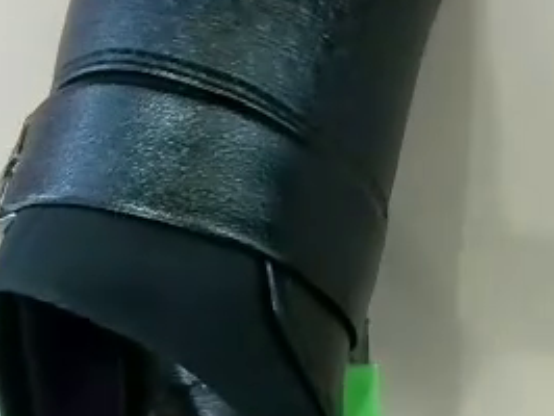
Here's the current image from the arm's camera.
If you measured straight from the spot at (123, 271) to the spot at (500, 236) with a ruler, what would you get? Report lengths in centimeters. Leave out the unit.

11.8

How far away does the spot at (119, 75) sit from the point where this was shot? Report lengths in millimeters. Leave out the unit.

116

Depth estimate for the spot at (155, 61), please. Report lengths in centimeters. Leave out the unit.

11.4

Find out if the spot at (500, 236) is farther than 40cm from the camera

No.

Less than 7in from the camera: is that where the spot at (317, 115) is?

Yes.

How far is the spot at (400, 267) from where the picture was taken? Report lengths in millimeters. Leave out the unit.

209

